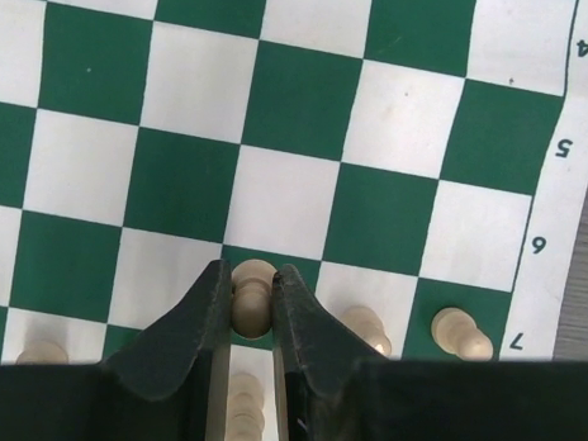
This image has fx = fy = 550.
### Can you tell if the spot at (233, 83) is more than 40 centimetres away from the camera?
No.

### Guess how far the spot at (9, 43) is from the lens. Give it in centimetres. Roughly is fine. Leave out the unit.
18

### Depth of the spot at (293, 96) from the viewer, in centimetres? Roughly is fine. Leave out the unit.
20

